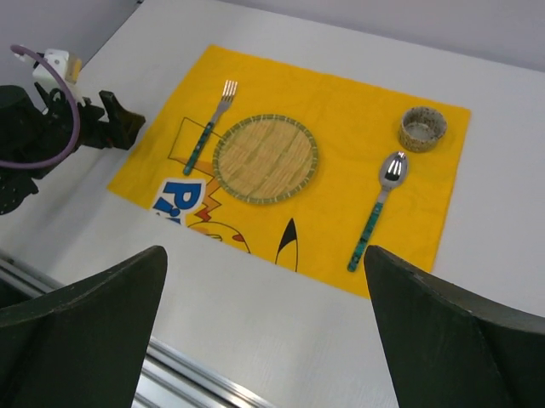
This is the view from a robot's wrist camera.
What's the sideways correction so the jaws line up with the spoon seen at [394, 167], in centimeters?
19.8 cm right, approximately.

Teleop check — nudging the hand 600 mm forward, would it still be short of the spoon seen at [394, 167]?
No.

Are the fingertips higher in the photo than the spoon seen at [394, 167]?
No.

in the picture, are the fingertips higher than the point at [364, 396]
Yes.

